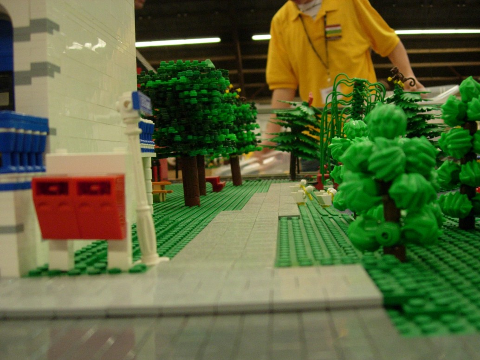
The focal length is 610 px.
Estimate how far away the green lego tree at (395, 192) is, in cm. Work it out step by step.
Endpoints: (388, 103), (388, 254)
Actual size ≈ 6.7 cm
Size in pixels = 254 - 103 = 151 px
Distance from the camera = focal length * actual size / size in pixels = 610 * 6.7 / 151 = 27.1 cm
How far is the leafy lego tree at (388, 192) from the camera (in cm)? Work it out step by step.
Endpoints: (388, 103), (401, 261)
Actual size ≈ 7.0 cm
Size in pixels = sqrt((401 - 388)^2 + (261 - 103)^2) = 159 px
Distance from the camera = focal length * actual size / size in pixels = 610 * 7.0 / 159 = 26.9 cm
